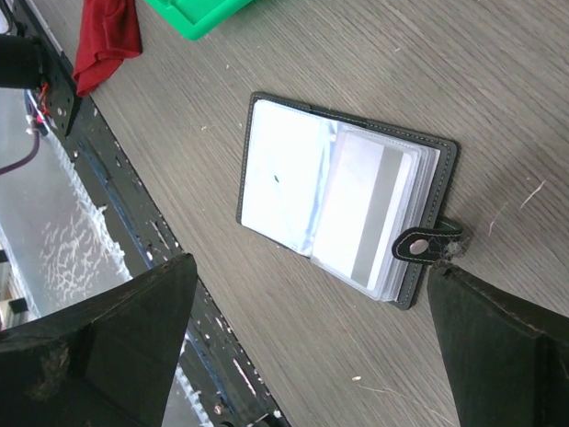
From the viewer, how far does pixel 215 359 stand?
1.287 feet

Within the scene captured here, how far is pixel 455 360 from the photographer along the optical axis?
0.380 ft

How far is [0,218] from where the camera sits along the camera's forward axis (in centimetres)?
80.6

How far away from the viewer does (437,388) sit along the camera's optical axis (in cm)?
23.3

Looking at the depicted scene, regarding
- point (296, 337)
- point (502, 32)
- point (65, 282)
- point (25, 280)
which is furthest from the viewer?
point (25, 280)

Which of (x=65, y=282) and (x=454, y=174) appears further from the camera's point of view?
(x=65, y=282)

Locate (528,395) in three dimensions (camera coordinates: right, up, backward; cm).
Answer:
(4.9, -3.7, -7.6)

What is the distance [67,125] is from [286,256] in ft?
1.212

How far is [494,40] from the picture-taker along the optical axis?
18.3 cm

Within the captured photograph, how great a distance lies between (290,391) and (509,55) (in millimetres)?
283

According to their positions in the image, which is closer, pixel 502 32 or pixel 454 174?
pixel 502 32

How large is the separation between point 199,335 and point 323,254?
0.205m

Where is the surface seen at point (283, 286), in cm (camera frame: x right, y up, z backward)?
(0.0, -5.7, -31.1)

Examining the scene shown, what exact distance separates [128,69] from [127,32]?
0.128 ft

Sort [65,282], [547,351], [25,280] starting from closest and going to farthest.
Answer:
[547,351]
[65,282]
[25,280]

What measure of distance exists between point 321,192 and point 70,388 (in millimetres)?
196

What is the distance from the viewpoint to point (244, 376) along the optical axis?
0.364m

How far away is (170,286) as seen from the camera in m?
0.130

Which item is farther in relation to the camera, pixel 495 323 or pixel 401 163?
pixel 401 163

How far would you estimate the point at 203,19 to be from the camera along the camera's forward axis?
0.272 metres

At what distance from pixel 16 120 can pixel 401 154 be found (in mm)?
662

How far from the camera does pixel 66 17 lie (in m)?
0.485

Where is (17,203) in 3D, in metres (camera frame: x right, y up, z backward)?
(-0.457, 0.016, -0.719)
